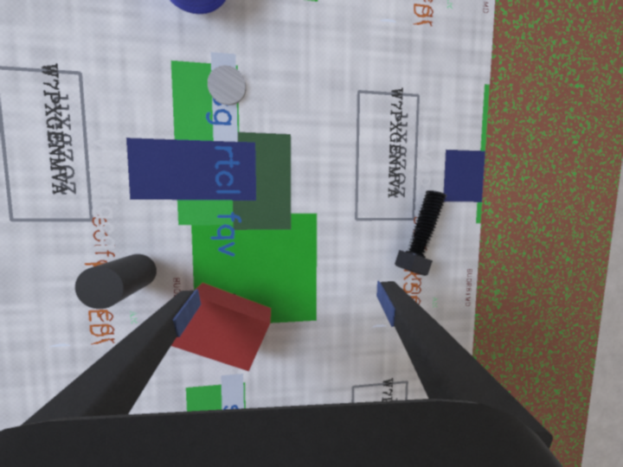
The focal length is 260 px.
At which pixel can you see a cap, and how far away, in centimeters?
(114, 280), 11.0 centimeters

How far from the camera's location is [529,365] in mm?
185

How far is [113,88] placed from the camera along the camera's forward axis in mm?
131

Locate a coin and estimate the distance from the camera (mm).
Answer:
(227,85), 136 mm

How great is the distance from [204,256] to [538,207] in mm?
218

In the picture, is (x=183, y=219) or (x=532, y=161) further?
(x=532, y=161)

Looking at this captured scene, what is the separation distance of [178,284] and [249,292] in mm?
39

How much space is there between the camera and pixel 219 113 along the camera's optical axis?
13.9cm

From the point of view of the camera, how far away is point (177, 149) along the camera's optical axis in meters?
0.138

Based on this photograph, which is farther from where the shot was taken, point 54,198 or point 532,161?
point 532,161

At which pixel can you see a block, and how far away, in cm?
(225, 328), 12.9 cm

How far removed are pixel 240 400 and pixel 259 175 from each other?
13.5 cm

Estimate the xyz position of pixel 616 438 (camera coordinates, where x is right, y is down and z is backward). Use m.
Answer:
(1.484, 1.000, -1.251)

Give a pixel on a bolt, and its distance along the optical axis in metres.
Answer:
(422, 235), 0.148 metres

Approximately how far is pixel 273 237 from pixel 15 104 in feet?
0.465

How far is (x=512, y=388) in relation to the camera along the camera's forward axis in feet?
0.606

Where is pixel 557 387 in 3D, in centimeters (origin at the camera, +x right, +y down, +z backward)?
(18.2, 11.4, -19.0)

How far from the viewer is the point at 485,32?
0.508 ft

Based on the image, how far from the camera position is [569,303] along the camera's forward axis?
0.605ft

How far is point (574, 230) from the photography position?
17.9cm

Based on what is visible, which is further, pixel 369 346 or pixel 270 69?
pixel 369 346
